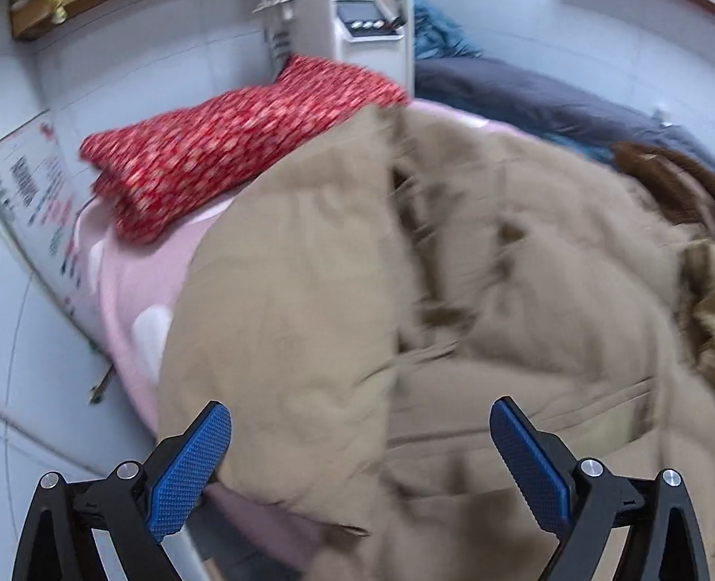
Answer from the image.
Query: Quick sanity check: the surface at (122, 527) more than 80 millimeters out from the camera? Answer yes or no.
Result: No.
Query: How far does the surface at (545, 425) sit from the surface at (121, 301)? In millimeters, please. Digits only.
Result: 336
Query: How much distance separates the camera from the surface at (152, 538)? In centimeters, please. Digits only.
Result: 4
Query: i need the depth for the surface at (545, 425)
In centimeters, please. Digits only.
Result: 13
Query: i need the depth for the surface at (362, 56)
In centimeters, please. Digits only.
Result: 80
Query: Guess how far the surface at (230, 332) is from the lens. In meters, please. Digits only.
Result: 0.14
